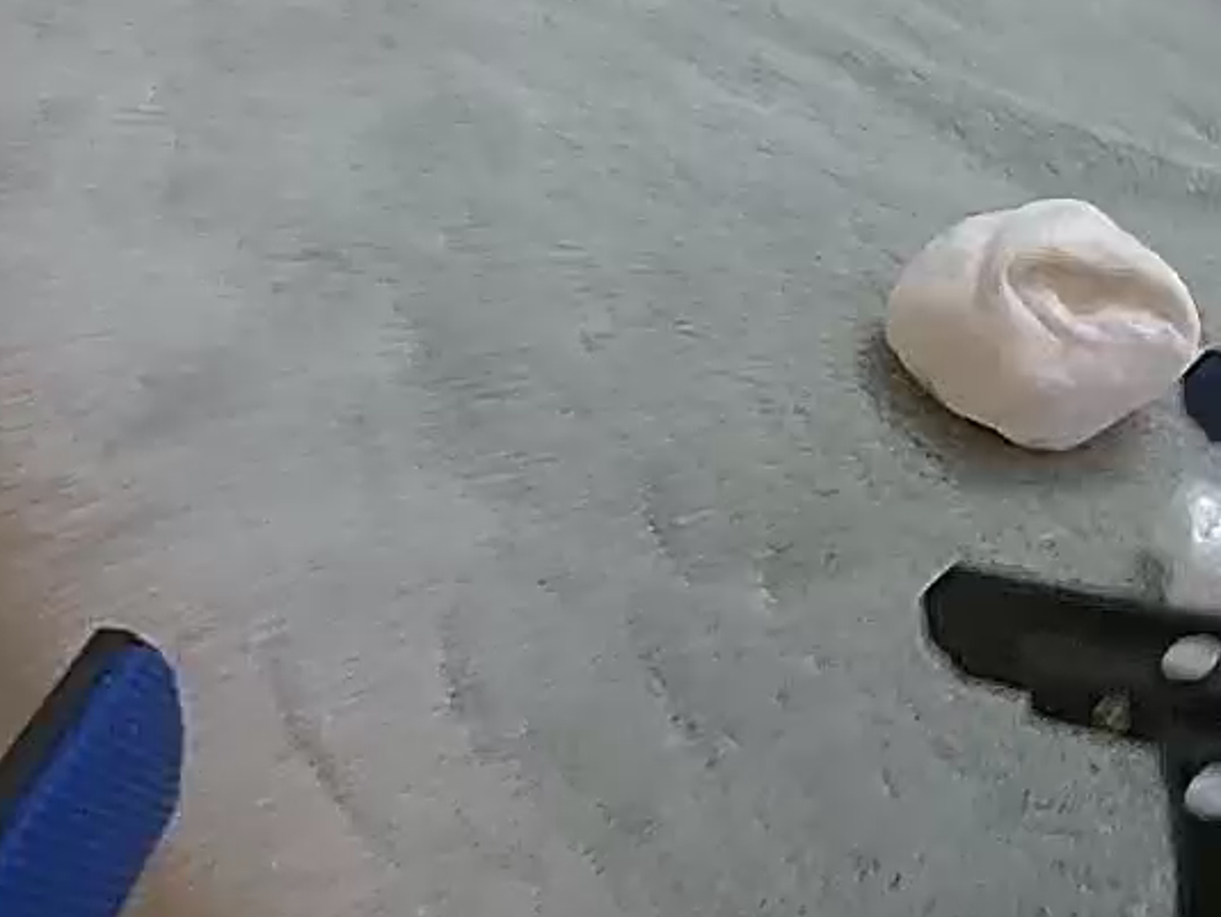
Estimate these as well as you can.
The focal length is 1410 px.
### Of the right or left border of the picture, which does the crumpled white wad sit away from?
left

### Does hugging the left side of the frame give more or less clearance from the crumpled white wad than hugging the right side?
more

